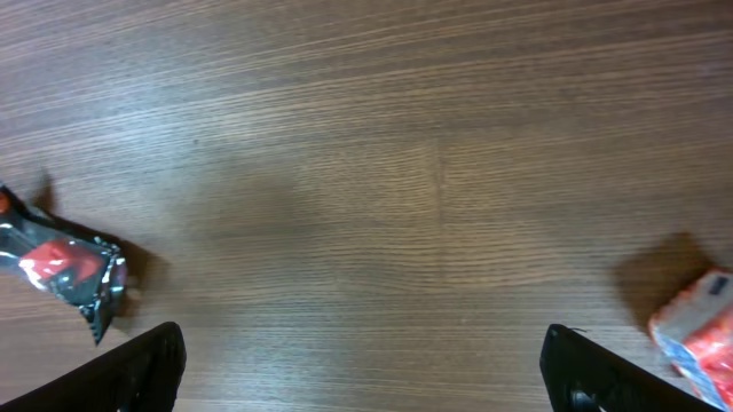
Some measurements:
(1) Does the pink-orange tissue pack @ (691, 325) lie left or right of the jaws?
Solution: right
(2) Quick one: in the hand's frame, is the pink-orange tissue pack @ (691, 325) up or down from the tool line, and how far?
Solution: down 7.2cm
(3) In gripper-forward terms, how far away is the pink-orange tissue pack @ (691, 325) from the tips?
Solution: 8.5cm
